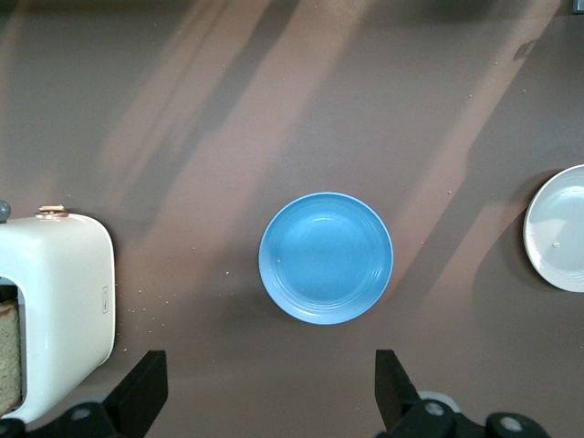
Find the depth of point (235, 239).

538 millimetres

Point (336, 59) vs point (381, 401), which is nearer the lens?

Point (381, 401)

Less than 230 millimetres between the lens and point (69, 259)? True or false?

False

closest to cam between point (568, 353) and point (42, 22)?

Point (42, 22)

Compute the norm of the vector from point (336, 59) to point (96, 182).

398 millimetres

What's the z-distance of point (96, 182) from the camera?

519 millimetres

